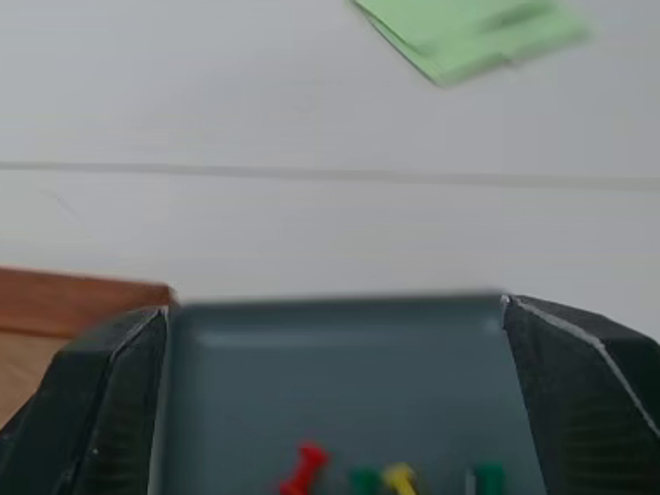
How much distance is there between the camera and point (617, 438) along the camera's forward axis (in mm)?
72

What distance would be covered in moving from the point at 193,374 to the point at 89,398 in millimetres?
105

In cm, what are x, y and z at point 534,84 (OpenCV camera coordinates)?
(8.0, -6.5, 27.9)

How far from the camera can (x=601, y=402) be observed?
0.075 meters

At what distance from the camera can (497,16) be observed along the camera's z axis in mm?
301

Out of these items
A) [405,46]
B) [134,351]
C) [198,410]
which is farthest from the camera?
[405,46]

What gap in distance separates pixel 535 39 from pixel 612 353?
246mm

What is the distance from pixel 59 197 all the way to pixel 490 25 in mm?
193

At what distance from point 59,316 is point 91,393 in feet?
0.356

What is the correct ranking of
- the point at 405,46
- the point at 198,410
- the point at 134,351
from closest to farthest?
the point at 134,351 → the point at 198,410 → the point at 405,46

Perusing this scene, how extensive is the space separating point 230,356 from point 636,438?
0.120m

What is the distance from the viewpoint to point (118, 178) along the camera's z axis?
0.226 meters

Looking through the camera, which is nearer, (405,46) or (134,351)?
(134,351)

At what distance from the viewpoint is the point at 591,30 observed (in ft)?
1.012

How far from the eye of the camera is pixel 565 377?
85 mm

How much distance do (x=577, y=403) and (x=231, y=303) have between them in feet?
0.376

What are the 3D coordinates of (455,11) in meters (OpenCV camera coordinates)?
(0.055, -0.103, 0.304)

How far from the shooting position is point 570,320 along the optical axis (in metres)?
0.087

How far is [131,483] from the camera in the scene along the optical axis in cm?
7.6

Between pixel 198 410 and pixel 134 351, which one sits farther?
pixel 198 410

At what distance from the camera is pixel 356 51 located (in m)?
0.289

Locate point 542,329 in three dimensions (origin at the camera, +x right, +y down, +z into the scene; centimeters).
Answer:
(2.8, 1.1, 9.2)
